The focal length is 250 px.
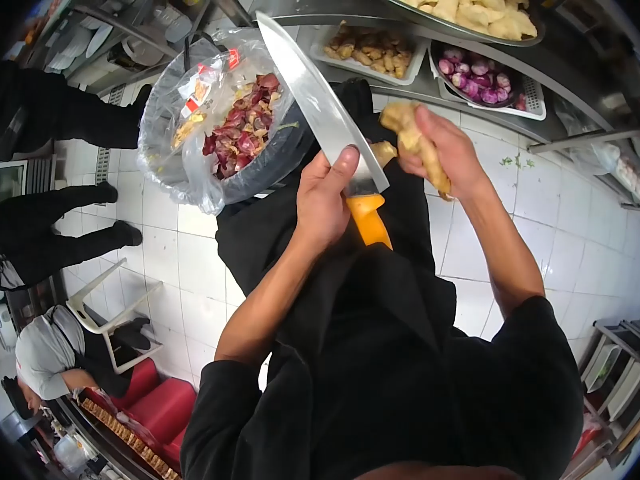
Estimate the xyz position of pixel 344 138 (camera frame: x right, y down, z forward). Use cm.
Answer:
(2.5, -10.6, 24.1)

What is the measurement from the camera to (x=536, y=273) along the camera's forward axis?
0.256 meters

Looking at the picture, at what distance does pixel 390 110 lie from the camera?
0.715 feet

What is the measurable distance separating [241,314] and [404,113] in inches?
12.55

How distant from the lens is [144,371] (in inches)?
36.85

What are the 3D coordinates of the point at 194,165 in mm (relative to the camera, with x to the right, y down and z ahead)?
(-233, -138, 397)

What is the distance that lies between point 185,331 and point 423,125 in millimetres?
1378

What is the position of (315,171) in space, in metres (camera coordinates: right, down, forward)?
(-0.005, -0.073, 0.256)

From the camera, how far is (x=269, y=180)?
413 millimetres

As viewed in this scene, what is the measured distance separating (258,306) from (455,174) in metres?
0.286

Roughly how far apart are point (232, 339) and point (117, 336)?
47.86 inches

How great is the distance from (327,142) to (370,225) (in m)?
0.106

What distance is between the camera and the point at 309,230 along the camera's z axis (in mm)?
259

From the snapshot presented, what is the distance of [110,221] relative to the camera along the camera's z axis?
3.445 ft

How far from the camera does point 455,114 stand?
0.752m

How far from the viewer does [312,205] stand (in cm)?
24.6

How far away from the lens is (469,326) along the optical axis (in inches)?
34.90
